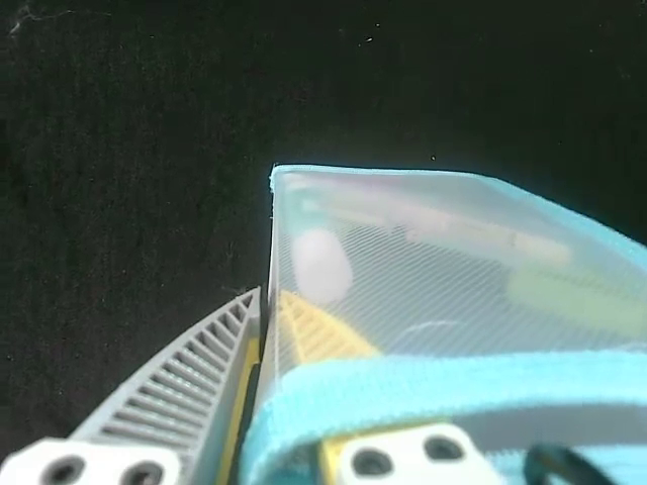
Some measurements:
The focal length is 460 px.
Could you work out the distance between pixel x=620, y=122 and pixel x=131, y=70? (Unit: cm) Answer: 36.2 cm.
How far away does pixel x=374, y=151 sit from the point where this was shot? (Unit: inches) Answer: 13.4 in.
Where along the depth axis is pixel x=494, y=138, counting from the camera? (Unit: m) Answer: 0.336 m.
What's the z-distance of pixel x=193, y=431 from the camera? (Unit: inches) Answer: 3.3 in.
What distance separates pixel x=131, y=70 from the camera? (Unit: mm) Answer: 347 mm.
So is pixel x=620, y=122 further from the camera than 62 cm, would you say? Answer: Nope.
